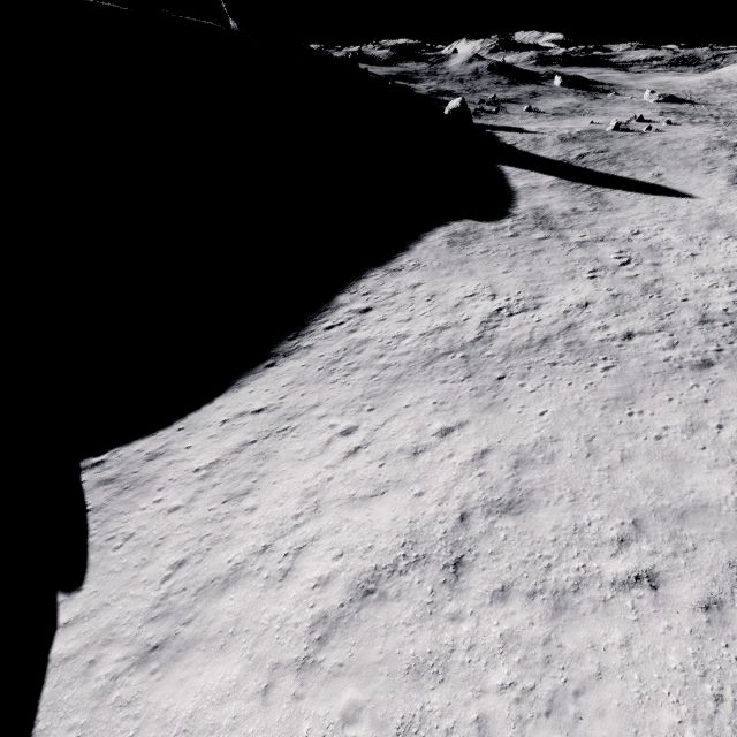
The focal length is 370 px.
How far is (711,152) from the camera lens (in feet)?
129

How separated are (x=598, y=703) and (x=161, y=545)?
10778 mm

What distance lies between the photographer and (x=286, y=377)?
1648 cm

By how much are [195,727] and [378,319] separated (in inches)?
630

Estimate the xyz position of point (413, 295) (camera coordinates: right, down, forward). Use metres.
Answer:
(2.58, -4.15, 20.94)

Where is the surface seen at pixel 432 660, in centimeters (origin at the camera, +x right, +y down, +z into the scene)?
(131, 598, 755)

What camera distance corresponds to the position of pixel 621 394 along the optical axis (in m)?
12.9

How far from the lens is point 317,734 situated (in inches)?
269

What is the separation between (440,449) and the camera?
12.1 meters

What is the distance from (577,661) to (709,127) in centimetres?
7580

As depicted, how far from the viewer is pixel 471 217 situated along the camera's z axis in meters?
31.3

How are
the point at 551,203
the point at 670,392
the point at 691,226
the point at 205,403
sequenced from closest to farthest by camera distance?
the point at 670,392, the point at 205,403, the point at 691,226, the point at 551,203

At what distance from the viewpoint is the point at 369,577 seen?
9078mm

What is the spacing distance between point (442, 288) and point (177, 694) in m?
19.5

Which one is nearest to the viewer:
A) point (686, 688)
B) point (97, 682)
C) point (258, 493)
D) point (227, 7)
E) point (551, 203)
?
point (686, 688)

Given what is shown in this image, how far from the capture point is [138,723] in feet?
23.8

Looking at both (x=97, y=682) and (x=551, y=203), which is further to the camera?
(x=551, y=203)

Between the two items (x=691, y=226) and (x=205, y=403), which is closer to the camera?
(x=205, y=403)

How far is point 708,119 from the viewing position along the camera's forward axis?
65500mm

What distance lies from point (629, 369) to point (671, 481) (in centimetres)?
530

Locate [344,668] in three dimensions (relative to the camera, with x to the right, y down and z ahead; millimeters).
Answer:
(-489, 6210, 7629)

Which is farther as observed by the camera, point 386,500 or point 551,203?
point 551,203

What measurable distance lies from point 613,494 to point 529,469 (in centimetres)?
212
